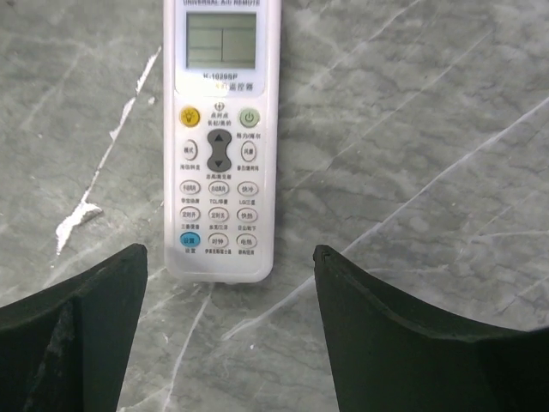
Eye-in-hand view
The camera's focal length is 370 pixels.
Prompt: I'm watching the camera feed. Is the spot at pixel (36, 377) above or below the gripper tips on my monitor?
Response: below

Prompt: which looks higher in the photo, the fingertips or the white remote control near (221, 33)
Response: the white remote control near (221, 33)

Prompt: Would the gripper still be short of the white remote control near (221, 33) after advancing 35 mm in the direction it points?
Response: yep

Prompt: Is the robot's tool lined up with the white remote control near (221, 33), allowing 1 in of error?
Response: nope

